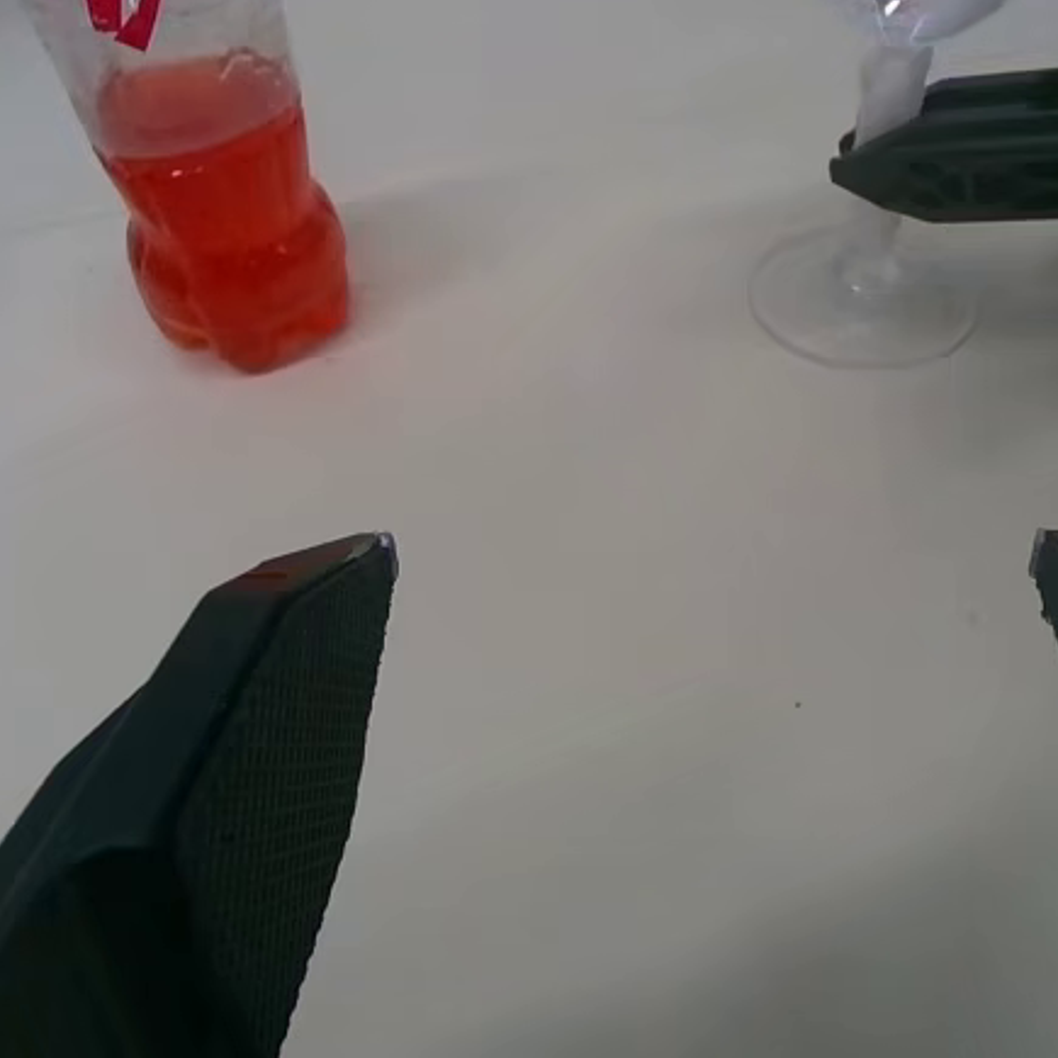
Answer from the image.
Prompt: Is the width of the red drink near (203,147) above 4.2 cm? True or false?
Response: True

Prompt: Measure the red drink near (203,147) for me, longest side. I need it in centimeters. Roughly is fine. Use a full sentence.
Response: The longest measurement of the red drink near (203,147) is around 8 cm.

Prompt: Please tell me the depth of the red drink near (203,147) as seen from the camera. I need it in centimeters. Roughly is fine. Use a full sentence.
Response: In this image, the depth of the red drink near (203,147) is roughly 23 cm.

